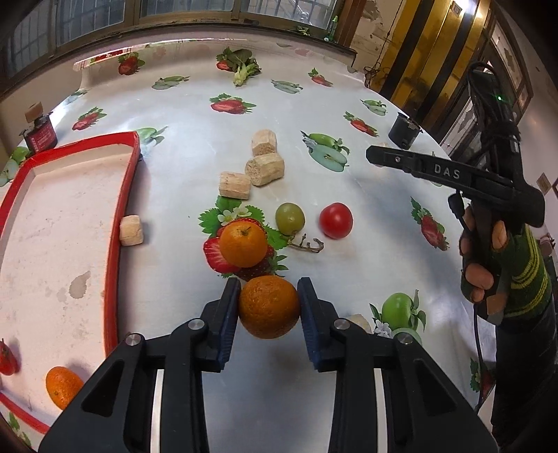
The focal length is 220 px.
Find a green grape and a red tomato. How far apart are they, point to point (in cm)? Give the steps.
Green grape: at (289, 216), depth ≈ 17.8 cm
Red tomato: at (336, 217), depth ≈ 18.3 cm
Gap in the image plane ≈ 4.2 cm
Depth gap = 18.3 - 17.8 = 0.5 cm
Distance = sqrt(gap in the image plane^2 + depth gap^2) = sqrt(4.2^2 + 0.5^2) = 4.2 cm
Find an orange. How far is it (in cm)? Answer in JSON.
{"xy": [268, 304], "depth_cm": 10.1}
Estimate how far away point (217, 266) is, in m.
0.162
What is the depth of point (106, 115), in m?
0.256
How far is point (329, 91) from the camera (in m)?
0.468
